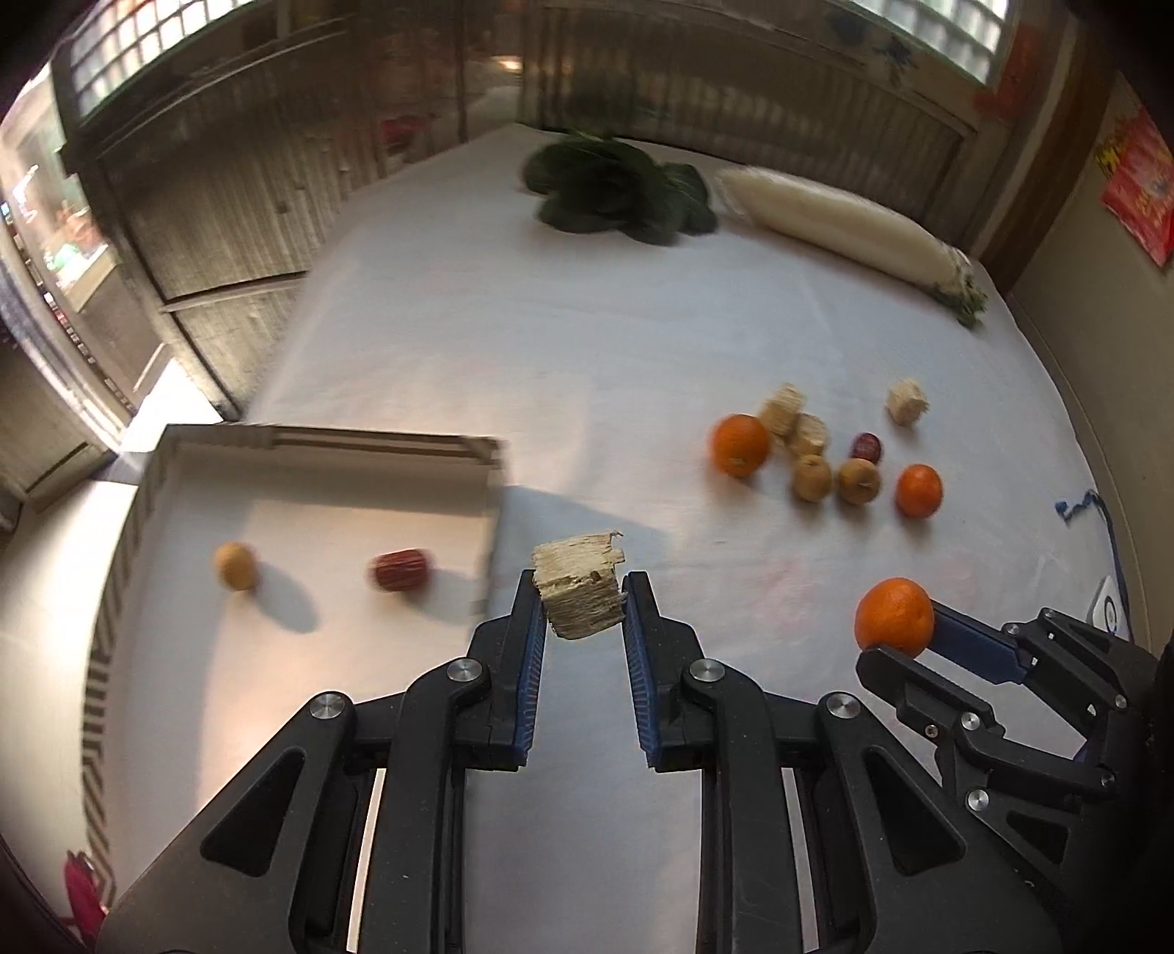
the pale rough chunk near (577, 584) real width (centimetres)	1.9
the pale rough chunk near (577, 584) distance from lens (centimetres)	10.6
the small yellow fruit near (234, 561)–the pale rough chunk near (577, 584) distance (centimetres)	17.8
